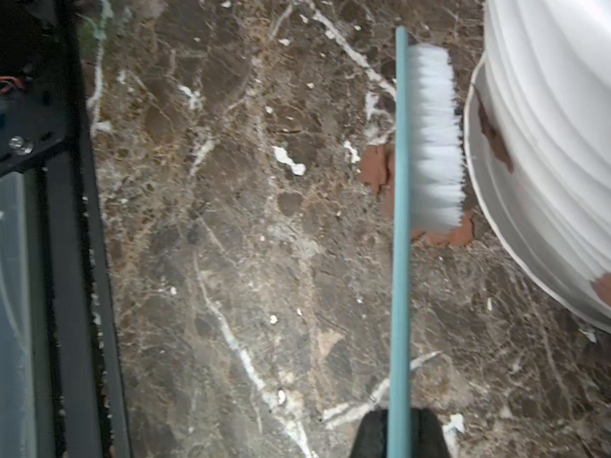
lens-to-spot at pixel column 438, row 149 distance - 11cm
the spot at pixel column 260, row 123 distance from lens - 30cm
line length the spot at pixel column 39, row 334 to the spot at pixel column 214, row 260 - 13cm
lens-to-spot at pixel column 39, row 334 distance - 32cm
